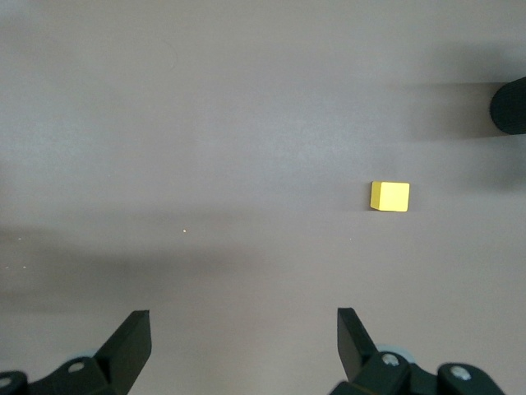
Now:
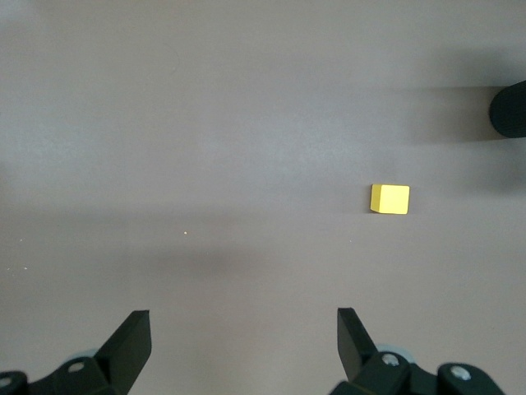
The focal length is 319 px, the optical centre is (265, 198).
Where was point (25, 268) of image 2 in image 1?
[24, 267]
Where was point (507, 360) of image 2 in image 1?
[509, 359]
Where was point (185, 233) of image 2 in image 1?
[184, 231]
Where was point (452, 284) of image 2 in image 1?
[453, 282]
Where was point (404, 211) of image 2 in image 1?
[404, 209]
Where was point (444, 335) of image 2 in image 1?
[445, 333]
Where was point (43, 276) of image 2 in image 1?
[41, 275]
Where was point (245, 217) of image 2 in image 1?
[244, 215]
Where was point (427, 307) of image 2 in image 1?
[428, 305]
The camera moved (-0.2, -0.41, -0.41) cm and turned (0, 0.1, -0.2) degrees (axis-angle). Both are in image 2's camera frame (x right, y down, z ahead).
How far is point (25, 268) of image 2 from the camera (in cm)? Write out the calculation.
In image 1: (24, 267)
Lens distortion: small
Without the rotation = (24, 267) rotated by (0, -0.1, 0.2) degrees = (23, 266)
Parallax in x = 23 - 25 = -2 px, too small to triangulate
Depth by eye ≈ 60.2 cm
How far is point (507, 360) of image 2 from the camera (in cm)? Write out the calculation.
In image 1: (509, 359)
Lens distortion: small
Without the rotation = (509, 359) rotated by (0, -0.1, 0.2) degrees = (508, 360)
Parallax in x = 508 - 507 = 1 px, too small to triangulate
Depth by eye ≈ 62.2 cm
